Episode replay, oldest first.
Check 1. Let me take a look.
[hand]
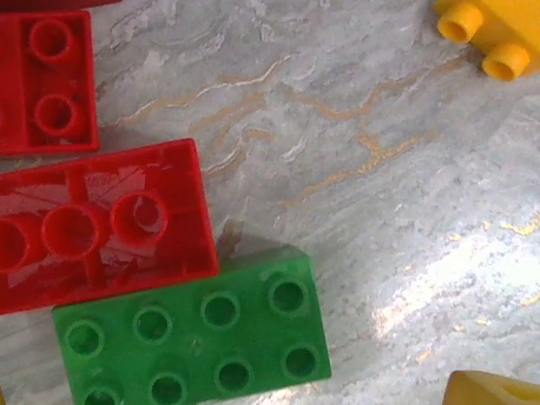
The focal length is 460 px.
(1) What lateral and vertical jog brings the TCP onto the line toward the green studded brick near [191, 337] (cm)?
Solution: left by 0.7, up by 0.1
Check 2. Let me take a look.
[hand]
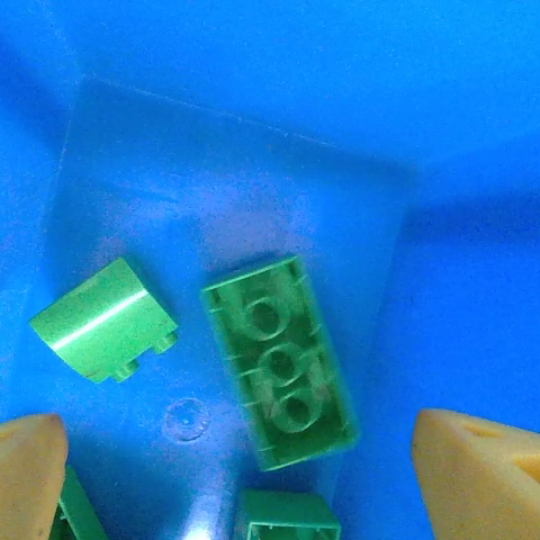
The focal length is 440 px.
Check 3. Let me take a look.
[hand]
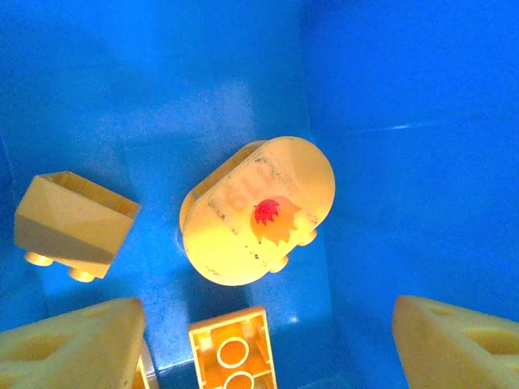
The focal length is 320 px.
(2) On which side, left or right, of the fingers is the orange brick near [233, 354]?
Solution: left
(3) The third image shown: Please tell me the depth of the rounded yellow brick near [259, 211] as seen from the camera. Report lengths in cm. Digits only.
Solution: 11.6
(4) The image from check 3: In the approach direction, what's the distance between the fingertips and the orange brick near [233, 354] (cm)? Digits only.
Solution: 2.1
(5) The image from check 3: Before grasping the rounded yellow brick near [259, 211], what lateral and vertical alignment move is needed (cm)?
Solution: left by 0.3, up by 1.6
